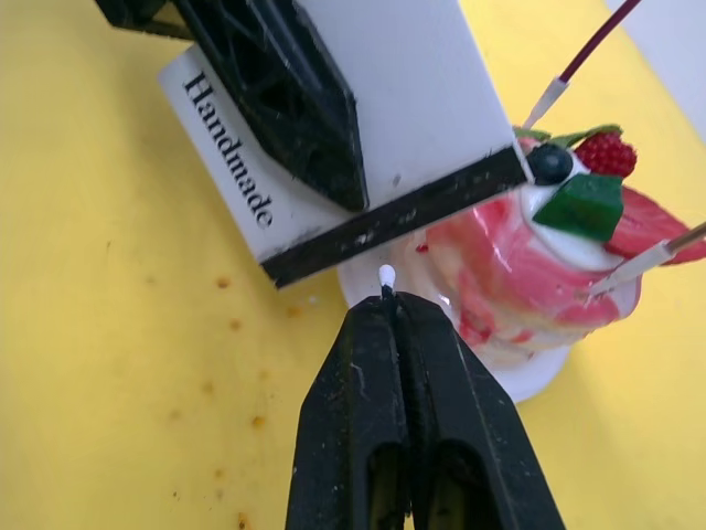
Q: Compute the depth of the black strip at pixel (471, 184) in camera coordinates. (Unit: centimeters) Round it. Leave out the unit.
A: 10
